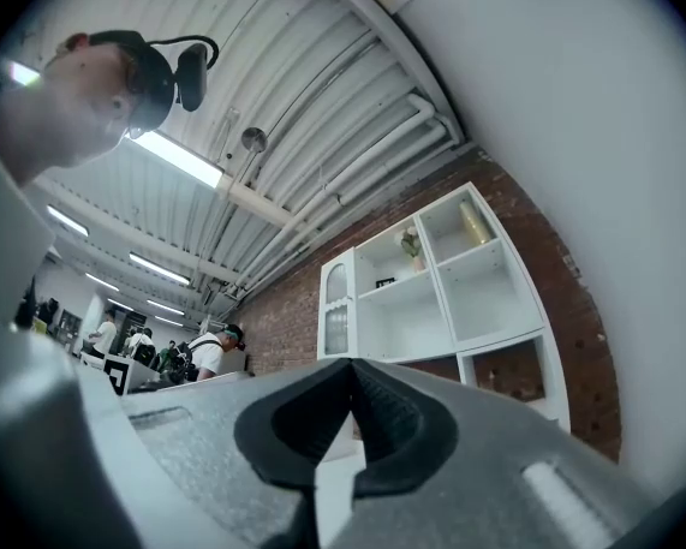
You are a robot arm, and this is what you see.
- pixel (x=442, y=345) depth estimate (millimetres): 761
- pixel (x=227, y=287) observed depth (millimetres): 3442
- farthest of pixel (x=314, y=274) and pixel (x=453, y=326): pixel (x=314, y=274)
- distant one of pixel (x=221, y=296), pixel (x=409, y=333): pixel (x=221, y=296)
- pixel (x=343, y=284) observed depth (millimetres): 1064
